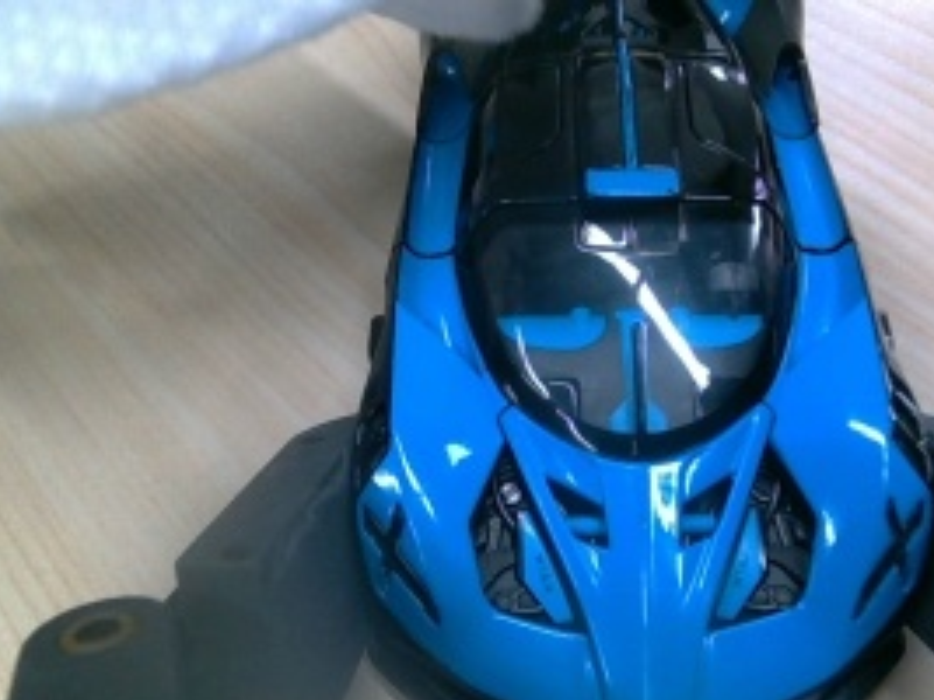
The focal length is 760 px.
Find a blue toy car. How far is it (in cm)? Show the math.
Position in the image: (641, 467)
Endpoints: (369, 390), (904, 390)
Apparent size = 904 - 369 = 535 px
Actual size: about 5.7 cm
Distance from the camera = focal length * actual size / apparent size = 760 * 5.7 / 535 = 8.1 cm
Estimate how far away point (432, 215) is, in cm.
9.3
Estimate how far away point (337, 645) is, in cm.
7.7
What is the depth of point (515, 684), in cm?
7.2
